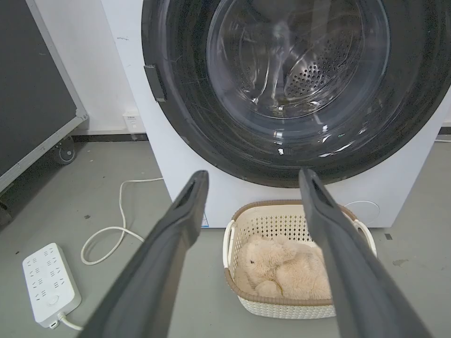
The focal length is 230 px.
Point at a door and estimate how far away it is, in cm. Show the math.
Location: (186, 108)
Endpoints: (153, 94), (448, 94)
Span in the image = 448 − 153 = 295 px
True span ≈ 48.6 cm
Distance from the camera = focal length × true span / span in the image = 230 × 48.6 / 295 = 37.9 cm
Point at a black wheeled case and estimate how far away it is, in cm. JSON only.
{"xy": [7, 94], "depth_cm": 74.3}
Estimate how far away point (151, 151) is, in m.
1.095
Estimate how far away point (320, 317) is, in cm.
48.8
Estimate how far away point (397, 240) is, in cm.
65.5
